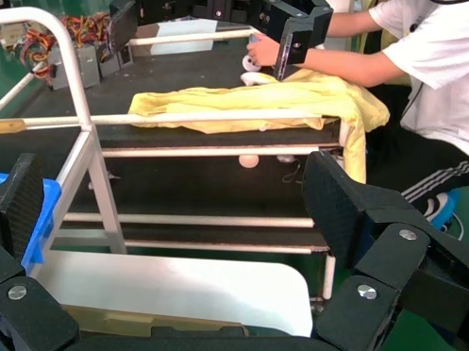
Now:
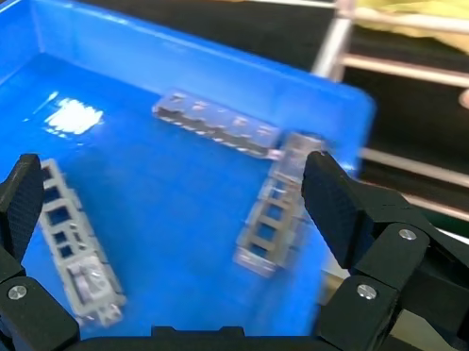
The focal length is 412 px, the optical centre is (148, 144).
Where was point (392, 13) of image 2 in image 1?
[148, 115]
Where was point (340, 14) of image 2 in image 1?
[83, 129]
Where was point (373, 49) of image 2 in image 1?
[147, 142]
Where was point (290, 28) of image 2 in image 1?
[49, 145]
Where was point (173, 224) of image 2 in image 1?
out of view
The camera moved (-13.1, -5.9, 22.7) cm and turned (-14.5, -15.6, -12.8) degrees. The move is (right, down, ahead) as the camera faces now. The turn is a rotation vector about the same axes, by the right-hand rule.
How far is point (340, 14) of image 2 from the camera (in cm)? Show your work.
Match in image 1: (83, 129)
Lens distortion: small
With the camera's turn undone = (83, 129) rotated by (14.5, 15.6, 12.8) degrees = (212, 20)
Disparity in x = 212 − 340 = -128 px
Pixels from centre = 212 − 148 = 64 px
Depth = (focal length × move right − pixels from centre × move ahead) ÷ disparity = (412 × (-13.1) − 64 × 22.7) ÷ (-128) = (-5397.2 − 1452.8) ÷ (-128) = -6850 ÷ (-128) = 53.5 cm
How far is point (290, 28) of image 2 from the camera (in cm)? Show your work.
Match in image 1: (49, 145)
Lens distortion: small
With the camera's turn undone = (49, 145) rotated by (14.5, 15.6, 12.8) degrees = (175, 30)
Disparity in x = 175 − 290 = -115 px
Pixels from centre = 175 − 148 = 27 px
Depth = (focal length × move right − pixels from centre × move ahead) ÷ disparity = (412 × (-13.1) − 27 × 22.7) ÷ (-115) = (-5397.2 − 612.9) ÷ (-115) = -6010.1 ÷ (-115) = 52.3 cm
